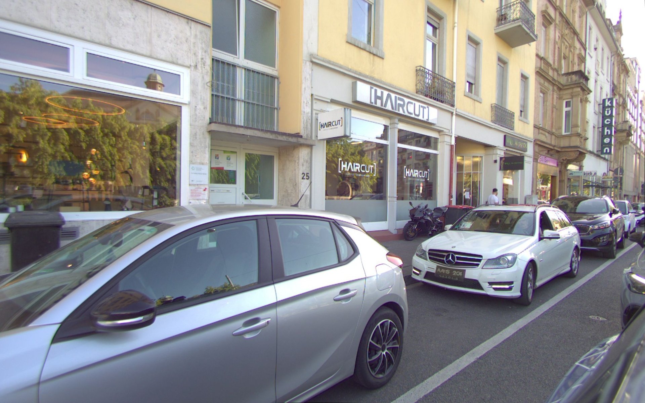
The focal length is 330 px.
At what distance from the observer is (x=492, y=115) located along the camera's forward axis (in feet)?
47.4

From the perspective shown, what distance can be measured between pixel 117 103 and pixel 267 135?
2790 mm

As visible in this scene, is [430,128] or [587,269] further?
[430,128]

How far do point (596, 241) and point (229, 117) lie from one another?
9753 millimetres

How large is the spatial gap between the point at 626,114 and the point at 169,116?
52.0 meters

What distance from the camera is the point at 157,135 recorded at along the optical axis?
7.82 m

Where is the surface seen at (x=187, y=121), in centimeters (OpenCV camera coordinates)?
(-236, -133, 604)

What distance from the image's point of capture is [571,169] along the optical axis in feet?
74.5

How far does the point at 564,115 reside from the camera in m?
21.1

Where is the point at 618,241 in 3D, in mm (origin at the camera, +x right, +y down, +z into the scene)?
(8047, 1128, 8942)

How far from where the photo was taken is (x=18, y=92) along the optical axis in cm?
754

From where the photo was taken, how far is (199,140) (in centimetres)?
613

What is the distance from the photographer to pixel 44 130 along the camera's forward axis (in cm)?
1256

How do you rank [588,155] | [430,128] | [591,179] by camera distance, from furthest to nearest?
1. [591,179]
2. [588,155]
3. [430,128]

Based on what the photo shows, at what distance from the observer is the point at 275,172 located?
27.3 ft

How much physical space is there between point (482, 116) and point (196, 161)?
11.9m

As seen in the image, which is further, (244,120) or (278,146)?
(278,146)

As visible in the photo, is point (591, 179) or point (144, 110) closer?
point (144, 110)

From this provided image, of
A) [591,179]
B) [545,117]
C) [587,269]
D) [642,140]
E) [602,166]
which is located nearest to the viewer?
[587,269]

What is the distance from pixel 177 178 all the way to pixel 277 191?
2.67 meters

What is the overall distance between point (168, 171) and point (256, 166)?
2.53 meters

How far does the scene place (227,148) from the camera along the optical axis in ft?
24.4

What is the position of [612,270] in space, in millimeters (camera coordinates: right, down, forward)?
(6210, 1480, 7034)
